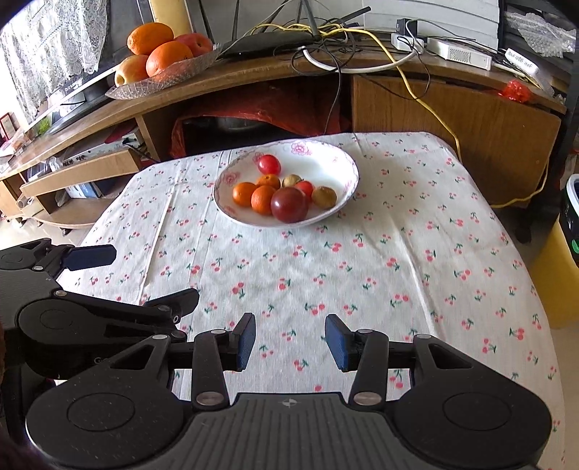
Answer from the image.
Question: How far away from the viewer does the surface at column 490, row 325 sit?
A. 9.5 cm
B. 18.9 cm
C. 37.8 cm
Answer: B

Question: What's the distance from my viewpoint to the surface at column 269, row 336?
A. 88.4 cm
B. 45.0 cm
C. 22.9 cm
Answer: C

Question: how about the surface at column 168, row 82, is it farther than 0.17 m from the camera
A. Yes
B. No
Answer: A

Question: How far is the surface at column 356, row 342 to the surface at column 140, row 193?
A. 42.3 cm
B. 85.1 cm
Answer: A

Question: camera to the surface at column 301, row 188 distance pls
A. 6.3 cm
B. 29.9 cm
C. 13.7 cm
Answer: B

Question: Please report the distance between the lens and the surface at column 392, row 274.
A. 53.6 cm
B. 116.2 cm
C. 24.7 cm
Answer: C

